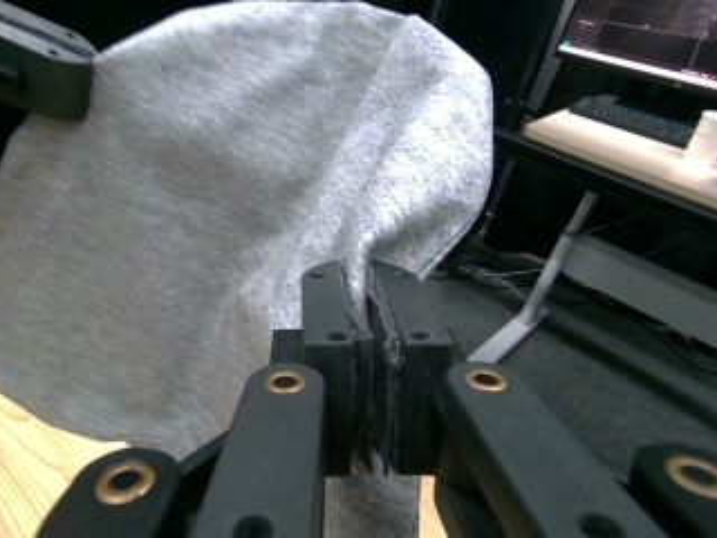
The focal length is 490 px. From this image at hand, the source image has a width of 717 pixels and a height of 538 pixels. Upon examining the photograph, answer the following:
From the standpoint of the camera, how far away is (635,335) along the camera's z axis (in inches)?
70.72

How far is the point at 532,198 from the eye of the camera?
192.2 centimetres

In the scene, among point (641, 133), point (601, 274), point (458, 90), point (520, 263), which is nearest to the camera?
point (458, 90)

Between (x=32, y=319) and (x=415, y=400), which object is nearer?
(x=415, y=400)

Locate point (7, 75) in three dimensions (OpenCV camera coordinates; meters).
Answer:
(-0.106, -0.059, 0.136)

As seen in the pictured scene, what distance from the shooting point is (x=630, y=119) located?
1.19 m

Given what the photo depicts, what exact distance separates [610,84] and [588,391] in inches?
39.12

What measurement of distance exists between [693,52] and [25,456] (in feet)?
4.83

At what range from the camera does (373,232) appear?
11.0 cm

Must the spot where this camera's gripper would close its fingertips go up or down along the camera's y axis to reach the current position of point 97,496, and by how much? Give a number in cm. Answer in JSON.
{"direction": "down", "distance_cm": 1.7}

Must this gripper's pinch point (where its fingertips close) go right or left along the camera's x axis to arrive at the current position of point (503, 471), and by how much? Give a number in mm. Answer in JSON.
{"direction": "right", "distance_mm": 18}

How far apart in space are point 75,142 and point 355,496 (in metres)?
0.15

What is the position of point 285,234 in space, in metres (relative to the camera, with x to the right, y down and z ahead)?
(-0.025, -0.012, 0.165)

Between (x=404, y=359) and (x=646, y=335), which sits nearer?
(x=404, y=359)

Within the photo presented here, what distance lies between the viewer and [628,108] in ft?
4.20

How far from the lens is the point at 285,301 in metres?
0.14

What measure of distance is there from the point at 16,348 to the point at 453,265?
1.56 metres

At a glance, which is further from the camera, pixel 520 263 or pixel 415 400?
pixel 520 263

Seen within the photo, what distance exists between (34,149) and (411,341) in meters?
0.17

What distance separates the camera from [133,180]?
0.17m

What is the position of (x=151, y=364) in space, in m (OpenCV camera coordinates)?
(-0.080, 0.037, 0.180)

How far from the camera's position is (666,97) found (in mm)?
1366

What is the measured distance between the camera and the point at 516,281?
192.1cm

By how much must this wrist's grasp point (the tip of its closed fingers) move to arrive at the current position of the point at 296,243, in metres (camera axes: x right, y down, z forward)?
(-0.018, -0.017, 0.045)

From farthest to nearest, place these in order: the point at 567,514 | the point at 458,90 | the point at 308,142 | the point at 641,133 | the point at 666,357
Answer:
the point at 666,357, the point at 641,133, the point at 308,142, the point at 458,90, the point at 567,514

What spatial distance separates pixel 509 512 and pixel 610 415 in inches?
63.57

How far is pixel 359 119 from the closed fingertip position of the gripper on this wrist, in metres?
0.08
